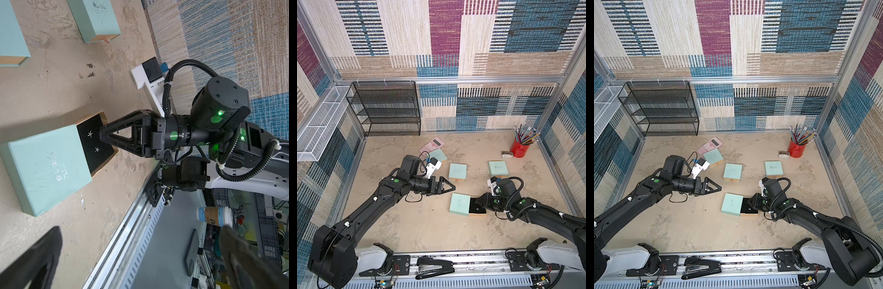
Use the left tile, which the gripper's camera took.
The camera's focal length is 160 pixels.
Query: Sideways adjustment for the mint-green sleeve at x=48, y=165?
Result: left: 12.0 cm
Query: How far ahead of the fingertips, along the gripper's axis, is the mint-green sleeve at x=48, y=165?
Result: 11.0 cm
